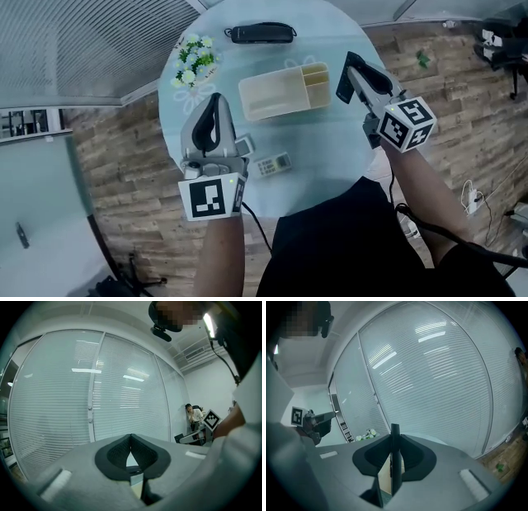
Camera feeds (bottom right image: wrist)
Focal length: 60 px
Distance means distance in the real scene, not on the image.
how far is it the spot at column 370, row 362 to the spot at column 363, row 395
40.5 cm

Along the viewing direction, how far away is the spot at column 370, row 362?
58.2 cm

Based on this photo, what's the distance between the spot at column 393, row 379 and the spot at column 407, row 369?
14.2 cm

Length of the straight line joining the spot at column 406, row 375 and the spot at column 355, row 431?
128.2 cm

Depth ordering question: the spot at column 406, row 375 in front of the spot at column 363, row 395 relative to the camera?
yes

How far does the spot at column 355, row 431 lie from the point of view of this shot?
101.5 cm

how far away is the spot at column 407, row 369 from the camera in this shot
46.6 cm

Tell me the distance between the camera and the spot at column 450, row 439.
42.5 cm

